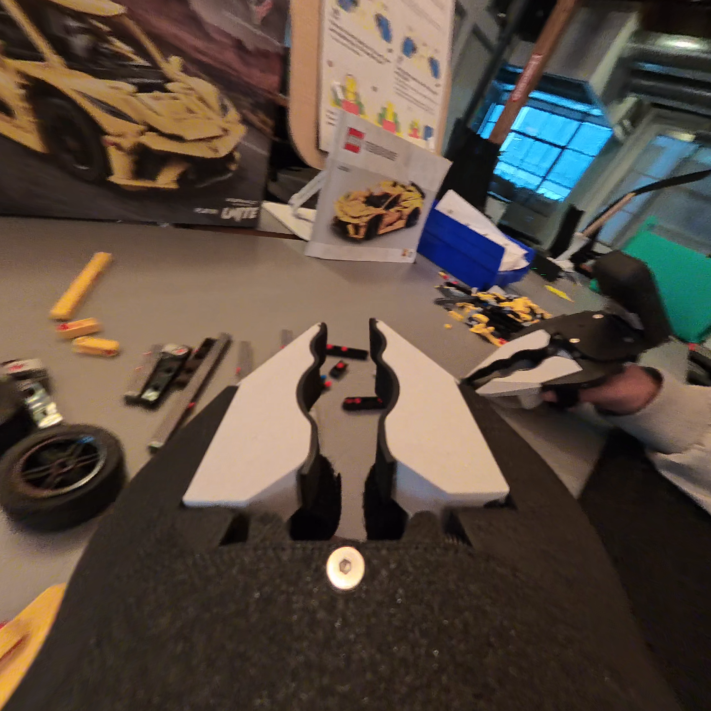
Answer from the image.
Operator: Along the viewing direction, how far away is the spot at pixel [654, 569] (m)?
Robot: 0.220 m
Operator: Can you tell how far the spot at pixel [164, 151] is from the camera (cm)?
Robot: 34.0 cm
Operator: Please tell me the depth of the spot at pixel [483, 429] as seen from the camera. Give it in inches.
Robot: 3.2 in
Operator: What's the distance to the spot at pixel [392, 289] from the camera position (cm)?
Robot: 50.2 cm
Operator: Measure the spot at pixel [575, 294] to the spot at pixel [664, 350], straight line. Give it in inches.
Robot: 12.1 in
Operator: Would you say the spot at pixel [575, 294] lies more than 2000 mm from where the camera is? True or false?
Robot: false
